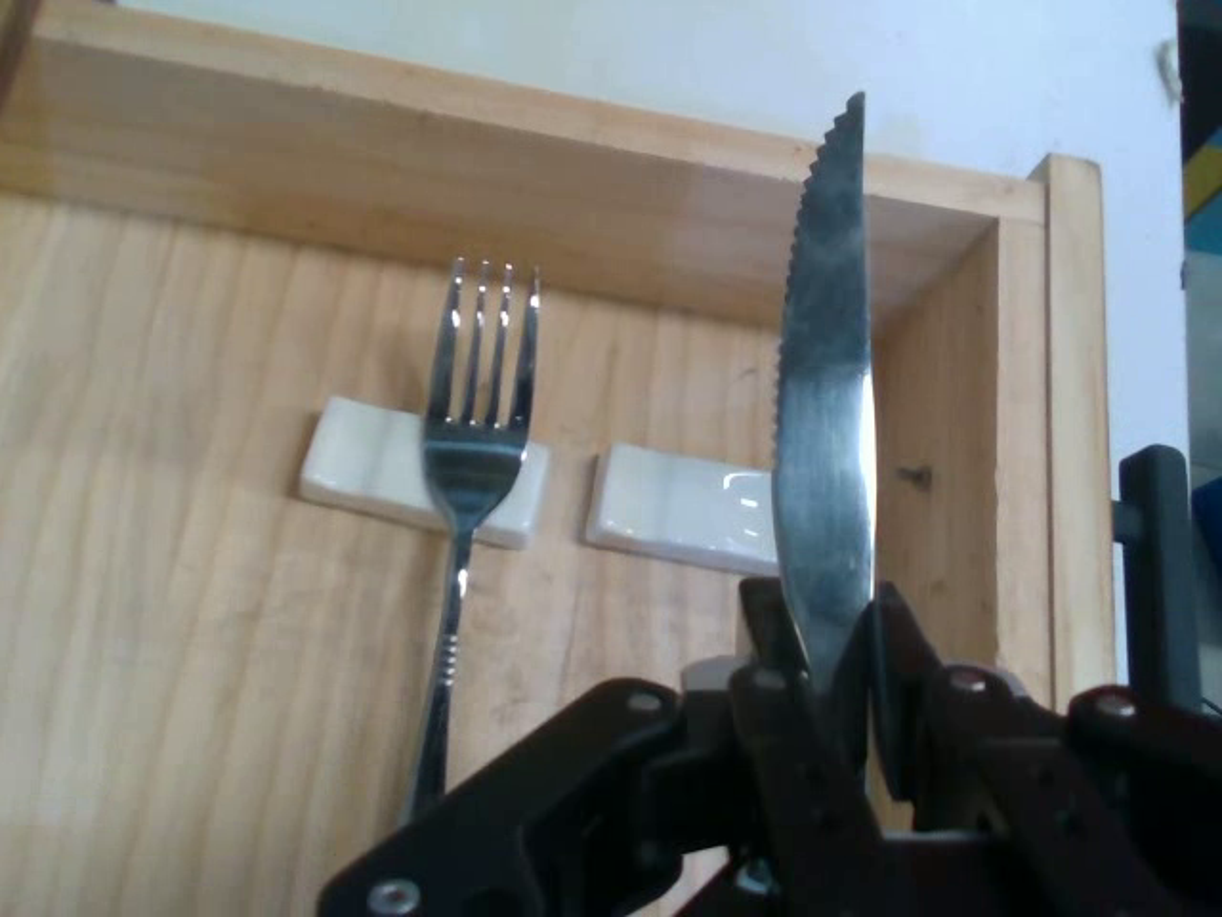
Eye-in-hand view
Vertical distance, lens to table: 38.1 centimeters.
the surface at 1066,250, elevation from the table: 10.9 centimeters.
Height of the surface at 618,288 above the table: 3.0 centimeters.
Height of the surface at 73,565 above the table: 1.9 centimeters.
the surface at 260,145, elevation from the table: 7.4 centimeters.
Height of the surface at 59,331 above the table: 1.9 centimeters.
